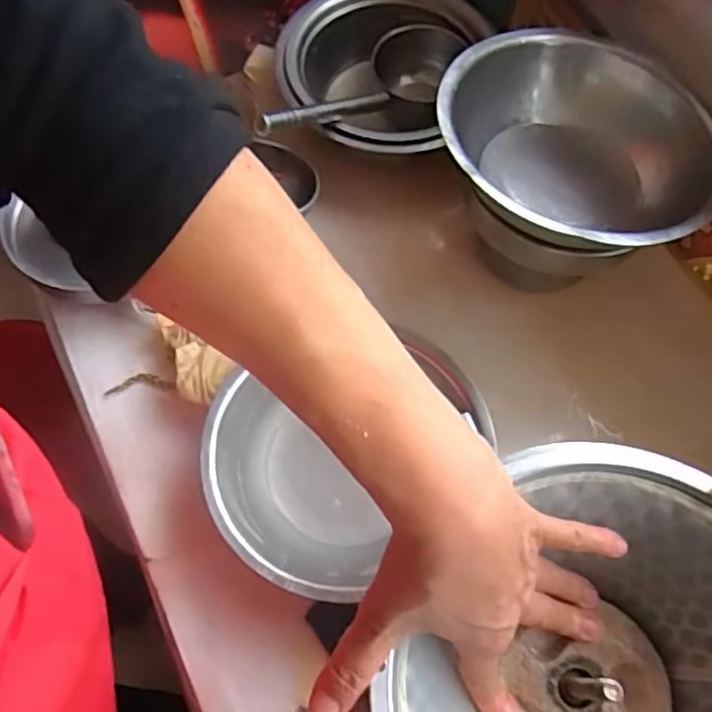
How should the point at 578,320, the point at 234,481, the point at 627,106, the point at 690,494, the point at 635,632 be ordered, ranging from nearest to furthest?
1. the point at 690,494
2. the point at 635,632
3. the point at 234,481
4. the point at 627,106
5. the point at 578,320

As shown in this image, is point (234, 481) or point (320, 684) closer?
point (320, 684)

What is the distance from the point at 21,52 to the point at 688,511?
0.35 m

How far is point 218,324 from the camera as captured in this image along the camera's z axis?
234 millimetres

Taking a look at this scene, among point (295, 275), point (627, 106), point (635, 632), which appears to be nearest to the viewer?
point (295, 275)

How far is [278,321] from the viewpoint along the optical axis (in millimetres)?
230

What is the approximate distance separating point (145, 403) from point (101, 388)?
5.9cm

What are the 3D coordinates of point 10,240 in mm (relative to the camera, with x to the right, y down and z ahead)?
(-426, -140, 802)

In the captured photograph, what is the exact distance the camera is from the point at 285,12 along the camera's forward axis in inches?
40.49

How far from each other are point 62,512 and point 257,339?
0.46 metres

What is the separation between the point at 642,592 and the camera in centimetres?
37.0

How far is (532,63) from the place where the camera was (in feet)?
2.62

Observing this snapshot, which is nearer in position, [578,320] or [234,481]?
[234,481]

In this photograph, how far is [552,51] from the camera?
790 millimetres

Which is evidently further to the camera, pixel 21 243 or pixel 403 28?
pixel 403 28

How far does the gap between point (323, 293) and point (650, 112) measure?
69.0cm

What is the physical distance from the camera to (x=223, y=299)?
0.23 m

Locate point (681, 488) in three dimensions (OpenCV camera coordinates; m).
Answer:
(0.169, 0.069, 0.335)

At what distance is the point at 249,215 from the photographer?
0.746 ft

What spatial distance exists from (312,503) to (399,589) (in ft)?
1.59

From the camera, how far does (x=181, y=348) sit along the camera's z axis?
2.547ft

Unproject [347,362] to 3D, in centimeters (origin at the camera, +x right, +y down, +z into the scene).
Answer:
(-0.3, 0.3, 23.8)
